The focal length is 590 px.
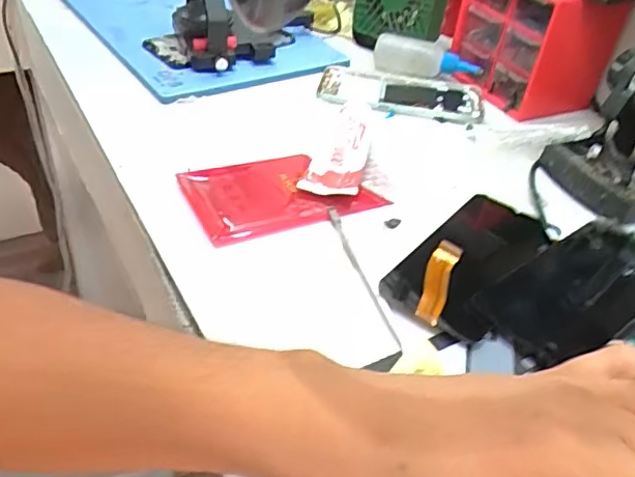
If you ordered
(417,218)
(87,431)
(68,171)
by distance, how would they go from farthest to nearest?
(68,171)
(417,218)
(87,431)

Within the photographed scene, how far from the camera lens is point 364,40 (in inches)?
27.17

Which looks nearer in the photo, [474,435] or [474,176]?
[474,435]

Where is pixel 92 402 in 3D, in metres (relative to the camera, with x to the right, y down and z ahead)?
(-0.091, 0.066, 0.238)

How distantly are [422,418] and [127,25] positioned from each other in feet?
1.993

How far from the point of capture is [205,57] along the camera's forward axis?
0.585m

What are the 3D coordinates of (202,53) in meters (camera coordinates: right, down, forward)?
(-0.114, -0.183, 0.584)

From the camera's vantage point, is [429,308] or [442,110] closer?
[429,308]

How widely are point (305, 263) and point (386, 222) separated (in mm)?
341

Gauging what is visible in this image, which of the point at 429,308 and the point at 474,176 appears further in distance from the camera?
the point at 474,176

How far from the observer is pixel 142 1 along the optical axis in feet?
2.356

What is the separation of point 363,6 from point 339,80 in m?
0.107

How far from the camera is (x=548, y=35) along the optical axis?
52.6 cm

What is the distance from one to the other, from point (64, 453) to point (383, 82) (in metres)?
0.486

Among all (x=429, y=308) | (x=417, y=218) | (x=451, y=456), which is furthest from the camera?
(x=417, y=218)

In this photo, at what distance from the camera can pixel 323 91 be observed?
0.593 meters

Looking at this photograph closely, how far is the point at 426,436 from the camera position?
0.595 ft

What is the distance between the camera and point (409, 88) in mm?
615

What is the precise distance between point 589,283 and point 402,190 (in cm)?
15.4

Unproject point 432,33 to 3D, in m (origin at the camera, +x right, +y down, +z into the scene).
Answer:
(0.128, -0.227, 0.656)

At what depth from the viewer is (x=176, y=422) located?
22.2cm

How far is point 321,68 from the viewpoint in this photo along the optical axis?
0.625 metres

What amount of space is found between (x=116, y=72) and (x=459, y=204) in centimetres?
35.0
